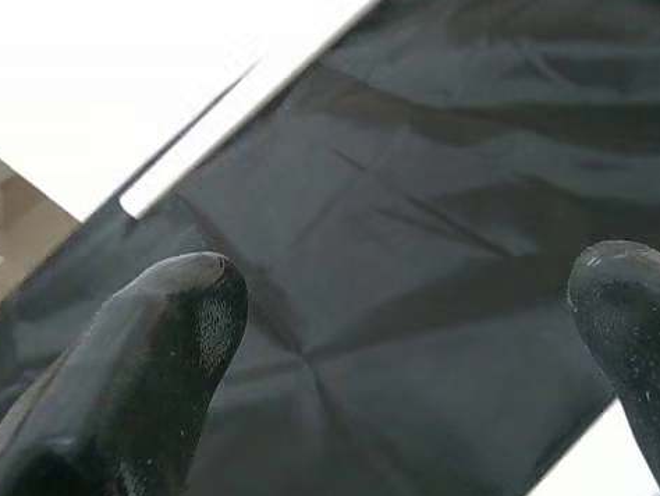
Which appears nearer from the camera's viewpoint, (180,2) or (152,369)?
(152,369)

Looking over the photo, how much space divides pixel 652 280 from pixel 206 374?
0.064m

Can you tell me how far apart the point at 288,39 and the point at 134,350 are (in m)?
0.581

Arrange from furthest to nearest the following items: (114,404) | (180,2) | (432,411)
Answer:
(180,2) → (432,411) → (114,404)

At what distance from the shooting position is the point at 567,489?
7.80 inches

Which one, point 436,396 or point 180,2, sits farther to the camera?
point 180,2

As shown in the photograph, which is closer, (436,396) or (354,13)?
(436,396)

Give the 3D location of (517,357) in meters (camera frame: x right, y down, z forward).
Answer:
(0.082, 0.048, 0.244)

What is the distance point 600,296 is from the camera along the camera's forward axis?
0.087m

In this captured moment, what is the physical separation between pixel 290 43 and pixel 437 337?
0.429m

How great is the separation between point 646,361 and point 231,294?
0.062 meters

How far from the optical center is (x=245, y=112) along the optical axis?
1.813 feet

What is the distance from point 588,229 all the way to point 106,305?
0.806ft

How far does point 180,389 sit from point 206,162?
1.636 feet

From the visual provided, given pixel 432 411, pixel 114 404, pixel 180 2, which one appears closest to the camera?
pixel 114 404

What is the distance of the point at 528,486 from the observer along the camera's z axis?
207 mm

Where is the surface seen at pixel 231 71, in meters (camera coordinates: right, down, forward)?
(-0.101, -0.183, 0.590)

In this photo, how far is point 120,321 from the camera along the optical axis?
2.82 inches

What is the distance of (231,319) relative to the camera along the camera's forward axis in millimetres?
94

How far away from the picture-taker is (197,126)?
1.933 feet

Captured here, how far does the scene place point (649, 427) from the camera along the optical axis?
0.256 feet

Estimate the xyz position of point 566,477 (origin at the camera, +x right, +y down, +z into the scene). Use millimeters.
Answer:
(85, 83, 202)

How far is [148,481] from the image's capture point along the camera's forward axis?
6.7 centimetres
